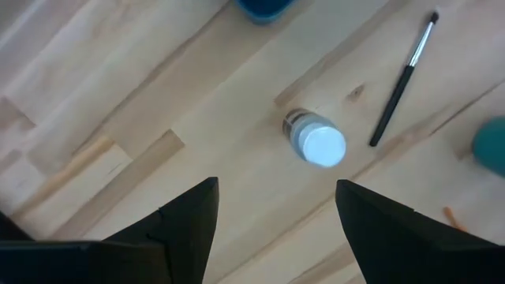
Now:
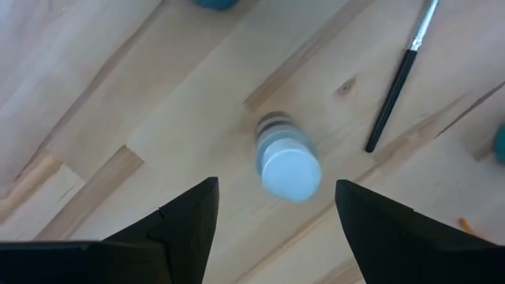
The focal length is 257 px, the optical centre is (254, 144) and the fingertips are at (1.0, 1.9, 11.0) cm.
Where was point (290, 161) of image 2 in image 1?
[324, 138]
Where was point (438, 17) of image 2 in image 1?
[432, 40]
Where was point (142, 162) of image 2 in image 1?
[183, 144]
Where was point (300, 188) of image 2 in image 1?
[328, 159]
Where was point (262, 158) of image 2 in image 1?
[298, 140]
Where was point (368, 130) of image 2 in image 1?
[372, 128]
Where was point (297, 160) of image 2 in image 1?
[329, 137]
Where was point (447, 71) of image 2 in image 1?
[437, 83]
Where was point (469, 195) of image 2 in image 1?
[452, 188]
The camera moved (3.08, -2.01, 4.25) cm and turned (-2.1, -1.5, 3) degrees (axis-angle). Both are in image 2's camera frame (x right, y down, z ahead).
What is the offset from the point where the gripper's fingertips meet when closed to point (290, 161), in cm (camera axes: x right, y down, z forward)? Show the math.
Same point in image 1: (324, 138)
Lens distortion: small
With the camera's turn undone = (324, 138) rotated by (2.1, 1.5, -3) degrees = (331, 125)
Shift in x = 331 - 290 = 41 px
Pixels from centre = 331 - 254 = 77 px
Depth = (focal length × move right - pixels from centre × move ahead) / shift = (257 × 3.08 - 77 × 4.25) / 41 = (791.56 - 327.25) / 41 = 464.31 / 41 = 11.3 cm
Right of the camera = (x - centre x) × depth / focal length = (290 - 254) × 11.3 / 257 = 1.6 cm
Down from the camera = (y - centre y) × depth / focal length = (161 - 144) × 11.3 / 257 = 0.7 cm
Offset = (right, down, depth) - fingertips = (1.6, 0.7, 11.3) - (1.0, 1.9, 11.0) = (0.6, -1.2, 0.3) cm
Between the fingers? maybe
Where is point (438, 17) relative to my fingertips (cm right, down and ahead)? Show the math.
Same point in image 1: (432, 40)
Lens distortion: small
With the camera's turn undone = (432, 40) rotated by (2.1, 1.5, -3) degrees = (439, 17)
Shift in x = 439 - 438 = 1 px, too small to triangulate
Depth ≈ 18.8 cm
Right of the camera ≈ 13.7 cm
Down from the camera ≈ -9.4 cm
Offset = (right, down, depth) - fingertips = (13.7, -9.4, 18.8) - (1.0, 1.9, 11.0) = (12.7, -11.3, 7.8) cm
Between the fingers? no
